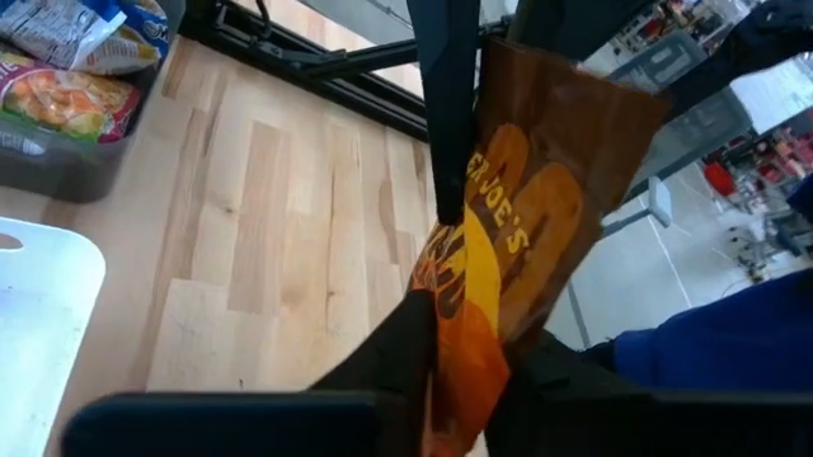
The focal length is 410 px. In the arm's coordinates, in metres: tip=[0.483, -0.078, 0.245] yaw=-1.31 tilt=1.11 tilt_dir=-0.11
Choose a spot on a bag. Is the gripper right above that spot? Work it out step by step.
Bag: pixel (534, 191)
Going straight down, the gripper lands at: (207, 443)
Gap right in the image ≈ -0.018 m (measured parallel to the ground, though from here the point appears right of the landing spot)
Gap up in the image ≈ -0.003 m
Image right, in the arm's axes = (cos(yaw), sin(yaw)) = (cos(-1.31), sin(-1.31)) = (0.258, -0.966)
Image up, in the arm's axes = (-sin(yaw), cos(yaw)) = (0.966, 0.258)
Move = gap right × image right + gap up × image up = -0.018 × (0.258, -0.966) + (-0.003) × (0.966, 0.258) = (-0.008, 0.017) m
New position = tip + move = (0.483, -0.078) + (-0.008, 0.017) = (0.475, -0.061) m
Distance to move = √((-0.008)² + 0.017²) = 0.019 m
Lined up (within 0.02 m)? 0.019 < 0.02, so yes
